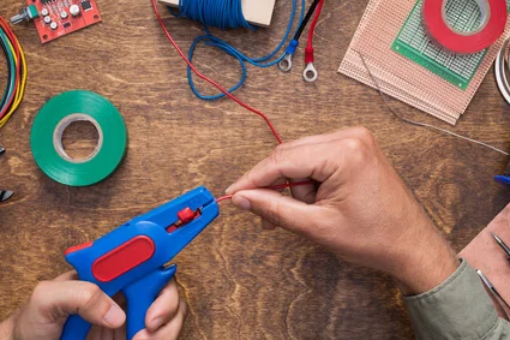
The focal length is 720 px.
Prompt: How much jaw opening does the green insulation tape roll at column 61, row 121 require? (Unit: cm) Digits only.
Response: 7.0

